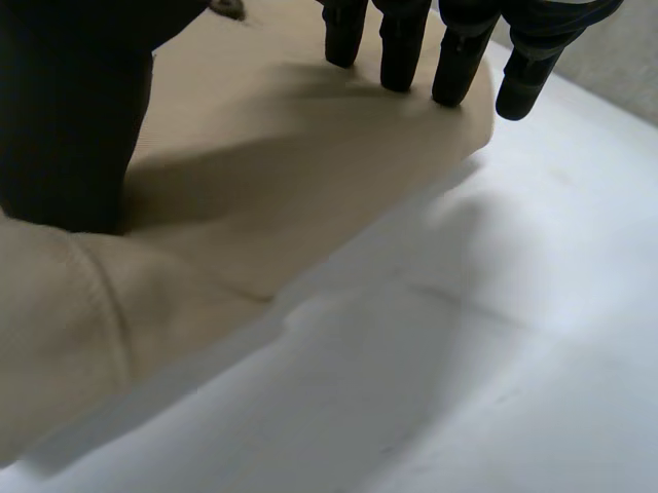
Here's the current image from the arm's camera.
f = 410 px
For this image, determine the depth of the spot at pixel (631, 214). Answer in centimeters.
Approx. 24.5 centimeters
In this picture, how far from the camera is the spot at pixel (395, 305)? Answer in centimeters.
Approx. 13.1 centimeters
How far does the spot at pixel (637, 292) lie from the point of view of this shot? Answer in centimeters.
Approx. 18.0 centimeters
Which object lies further away from the lens, the spot at pixel (508, 140) or the spot at pixel (432, 374)?
The spot at pixel (508, 140)
If I drew a straight line from the spot at pixel (637, 292) to the spot at pixel (508, 140), how long would it be? Answer in centimeters.
Approx. 13.4 centimeters
i need the depth for the spot at pixel (254, 346)
Answer in centimeters.
Approx. 10.6 centimeters
How far does the spot at pixel (375, 434) lie from the point of view of this shot? Answer in centimeters.
Approx. 9.8 centimeters
